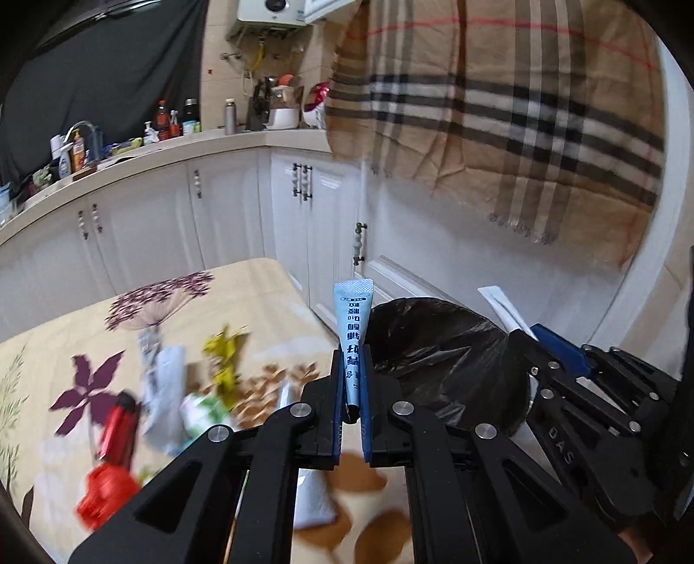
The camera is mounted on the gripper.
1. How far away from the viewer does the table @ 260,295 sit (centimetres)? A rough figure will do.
30 centimetres
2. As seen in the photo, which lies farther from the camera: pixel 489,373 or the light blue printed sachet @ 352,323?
pixel 489,373
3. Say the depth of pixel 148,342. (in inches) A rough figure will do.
8 inches
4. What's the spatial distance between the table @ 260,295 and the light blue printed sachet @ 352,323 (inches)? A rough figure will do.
8 inches
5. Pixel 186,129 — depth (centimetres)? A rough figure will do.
108 centimetres
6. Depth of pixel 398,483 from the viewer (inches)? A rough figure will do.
6 inches
